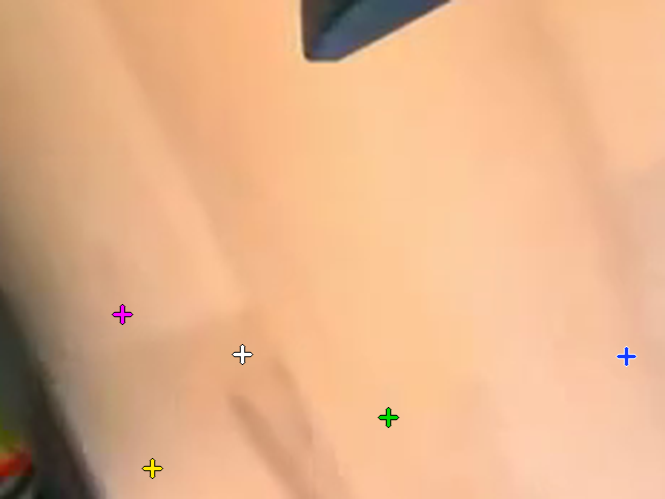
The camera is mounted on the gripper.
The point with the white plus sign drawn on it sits 0.26 m from the camera.
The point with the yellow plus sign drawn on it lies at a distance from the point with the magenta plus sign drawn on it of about 0.05 m.
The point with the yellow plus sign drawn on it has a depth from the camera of 0.28 m.
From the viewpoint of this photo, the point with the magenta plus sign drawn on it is 0.25 m away.
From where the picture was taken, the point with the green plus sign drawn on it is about 0.28 m away.
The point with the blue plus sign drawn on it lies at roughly 0.27 m from the camera.
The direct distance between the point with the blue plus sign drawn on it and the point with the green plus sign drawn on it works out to 0.06 m.
